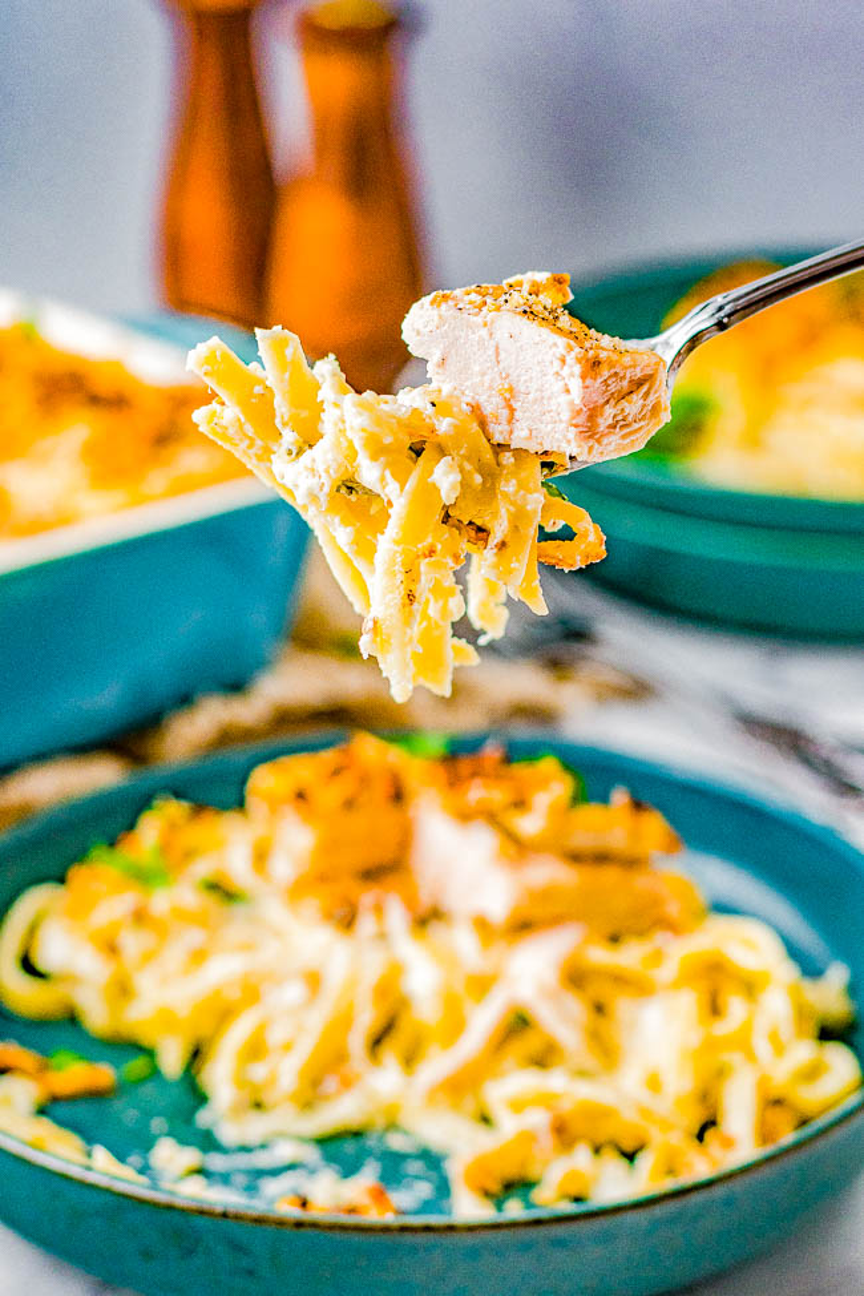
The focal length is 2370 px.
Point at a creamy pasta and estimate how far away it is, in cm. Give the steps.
Location: (408, 491)
Edges: (193, 355), (580, 566)
Size in the image = √((580 - 193)² + (566 - 355)²) = 441 px
True size ≈ 7.8 cm
Depth = focal length × true size / size in the image = 2370 × 7.8 / 441 = 41.9 cm
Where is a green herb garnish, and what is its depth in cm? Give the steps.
Location: (133, 864)
Edges: (88, 851), (170, 876)
Size in the image = √((170 - 88)² + (876 - 851)²) = 86 px
True size ≈ 1.9 cm
Depth = focal length × true size / size in the image = 2370 × 1.9 / 86 = 52.4 cm
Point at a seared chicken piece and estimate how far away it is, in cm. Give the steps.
Location: (539, 370)
Edges: (414, 306), (661, 426)
Size in the image = √((661 - 414)² + (426 - 306)²) = 275 px
True size ≈ 4.8 cm
Depth = focal length × true size / size in the image = 2370 × 4.8 / 275 = 41.4 cm
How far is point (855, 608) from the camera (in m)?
0.660
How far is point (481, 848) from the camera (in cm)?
50.6
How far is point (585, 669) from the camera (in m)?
0.655
